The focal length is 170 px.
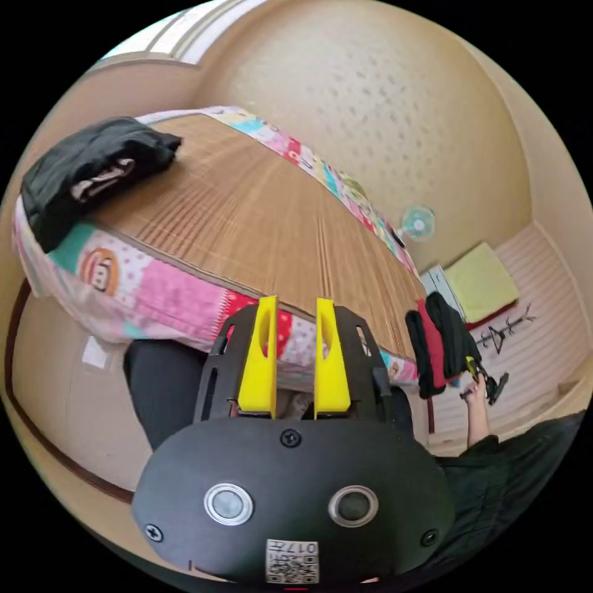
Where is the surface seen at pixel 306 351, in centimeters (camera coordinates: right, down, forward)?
(1.1, 8.4, 29.1)

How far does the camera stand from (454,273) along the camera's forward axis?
1.902 meters

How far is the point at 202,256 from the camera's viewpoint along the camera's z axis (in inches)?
9.50

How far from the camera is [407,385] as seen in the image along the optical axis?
1.875ft

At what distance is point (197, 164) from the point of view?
31.8cm

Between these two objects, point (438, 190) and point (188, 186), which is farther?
point (438, 190)

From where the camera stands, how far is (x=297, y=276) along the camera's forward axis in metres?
0.349

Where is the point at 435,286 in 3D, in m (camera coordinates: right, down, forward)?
(1.900, -0.216, 2.006)

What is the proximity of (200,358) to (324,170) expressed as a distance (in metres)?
1.400

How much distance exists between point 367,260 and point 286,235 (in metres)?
0.411

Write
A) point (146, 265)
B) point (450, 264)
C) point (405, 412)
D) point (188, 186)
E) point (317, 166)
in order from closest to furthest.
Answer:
point (146, 265)
point (188, 186)
point (405, 412)
point (317, 166)
point (450, 264)

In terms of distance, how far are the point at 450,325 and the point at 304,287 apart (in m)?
0.648

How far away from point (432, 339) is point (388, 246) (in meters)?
0.812

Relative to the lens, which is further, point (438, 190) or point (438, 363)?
point (438, 190)

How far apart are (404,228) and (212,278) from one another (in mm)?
1906

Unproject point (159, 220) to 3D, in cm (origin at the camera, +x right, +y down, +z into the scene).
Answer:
(-22.9, -13.3, 21.1)

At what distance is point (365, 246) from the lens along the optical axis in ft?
2.502

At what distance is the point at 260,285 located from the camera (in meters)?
0.283

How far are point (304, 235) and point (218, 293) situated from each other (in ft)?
0.963

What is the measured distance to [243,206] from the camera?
0.354 m

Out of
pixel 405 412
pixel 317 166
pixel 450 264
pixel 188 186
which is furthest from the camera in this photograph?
pixel 450 264

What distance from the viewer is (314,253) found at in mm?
427

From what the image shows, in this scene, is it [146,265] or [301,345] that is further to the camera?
[301,345]
